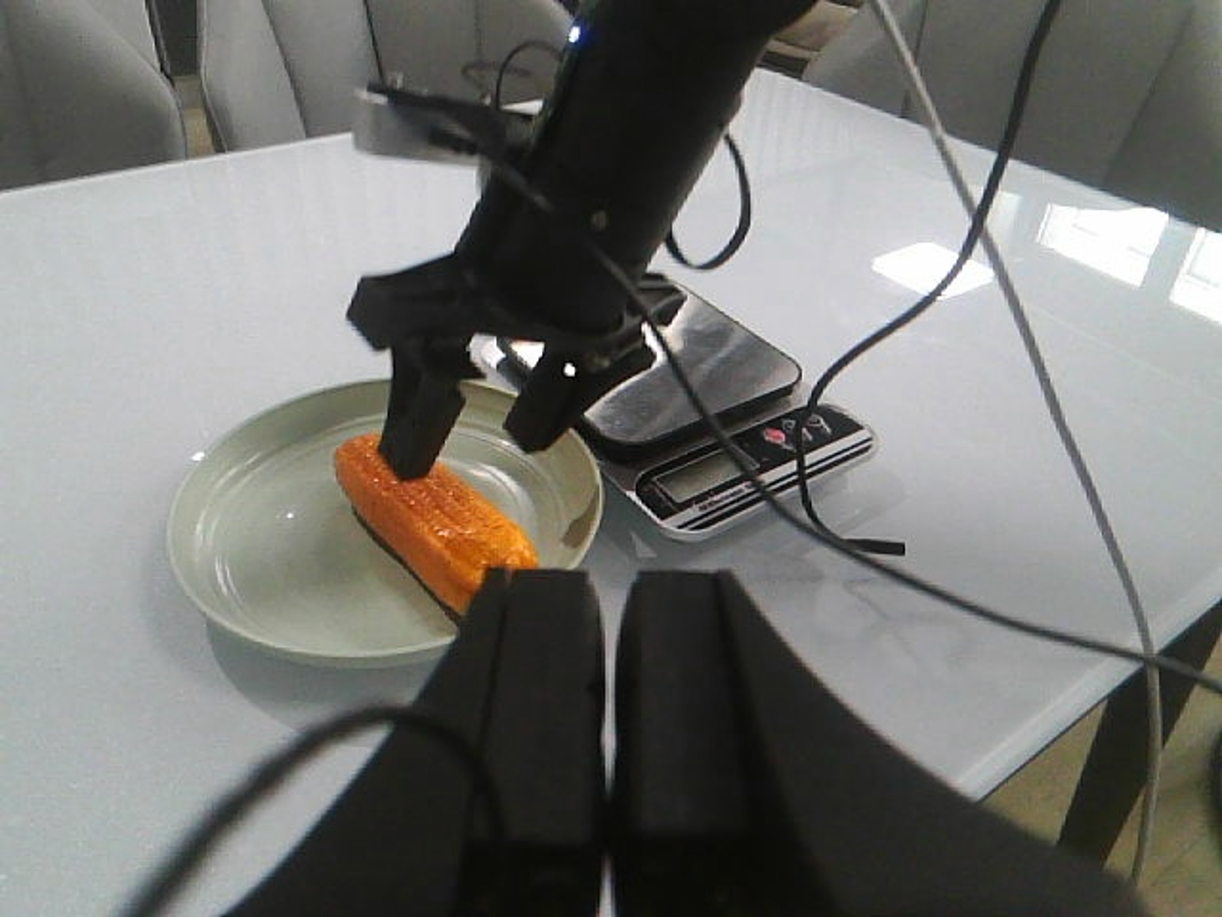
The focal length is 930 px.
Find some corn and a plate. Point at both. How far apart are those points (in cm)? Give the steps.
Corn: at (434, 520), depth ~ 40.6 cm
Plate: at (273, 554), depth ~ 43.3 cm
Gap in the image plane ~ 8.1 cm
Depth gap = 43.3 - 40.6 = 2.7 cm
Distance = sqrt(gap in the image plane**2 + depth gap**2) = sqrt(8.1**2 + 2.7**2) = 8.5 cm
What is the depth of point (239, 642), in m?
0.40
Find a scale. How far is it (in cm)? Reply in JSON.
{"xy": [652, 444], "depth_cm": 47.3}
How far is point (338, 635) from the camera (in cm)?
39.7
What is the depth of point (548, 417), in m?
0.40
